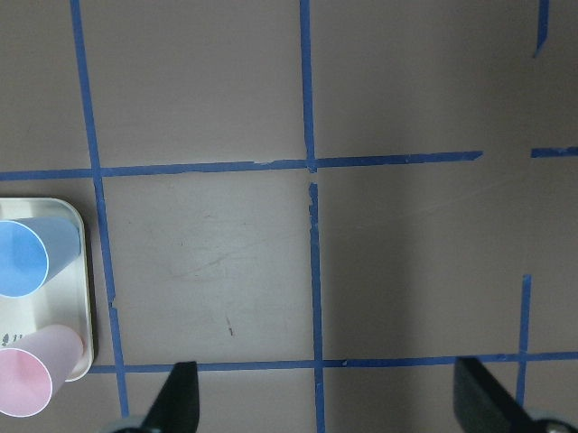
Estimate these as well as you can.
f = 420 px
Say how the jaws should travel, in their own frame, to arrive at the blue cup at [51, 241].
left by 0.251 m, up by 0.006 m, forward by 0.253 m
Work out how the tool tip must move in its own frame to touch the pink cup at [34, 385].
left by 0.302 m, down by 0.164 m, forward by 0.287 m
